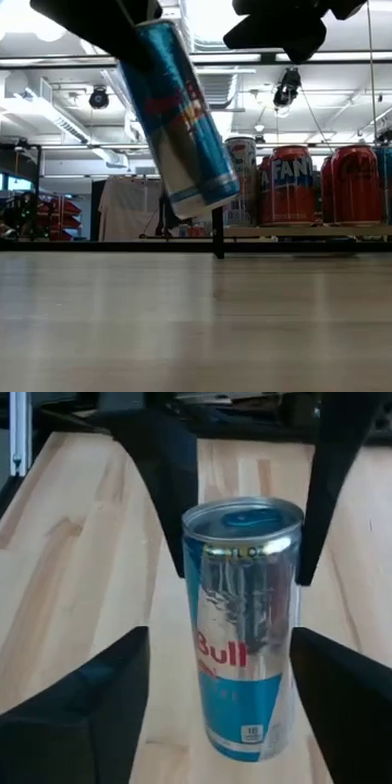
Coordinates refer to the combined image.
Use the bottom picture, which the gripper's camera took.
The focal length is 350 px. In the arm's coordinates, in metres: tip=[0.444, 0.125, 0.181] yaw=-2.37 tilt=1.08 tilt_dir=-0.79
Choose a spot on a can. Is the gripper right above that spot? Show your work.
Can: pixel (243, 643)
Spot straight below the gripper: (218, 737)
Offset right in the picture ~ 0.009 m
Offset up in the picture ~ 0.021 m
Picture right, in the arm's axes = (cos(yaw), sin(yaw)) = (cos(-2.37), sin(-2.37)) = (-0.717, -0.697)
Picture up, in the arm's axes = (-sin(yaw), cos(yaw)) = (0.697, -0.717)
Move = offset right * picture right + offset up * picture up = 0.009 * (-0.717, -0.697) + 0.021 * (0.697, -0.717) = (0.008, -0.021) m
Target = tip + move = (0.444, 0.125) + (0.008, -0.021) = (0.452, 0.104) m
Distance to move = sqrt(0.008**2 + (-0.021)**2) = 0.022 m
Lined up (within 0.02 m)? 0.022 >= 0.02, so no
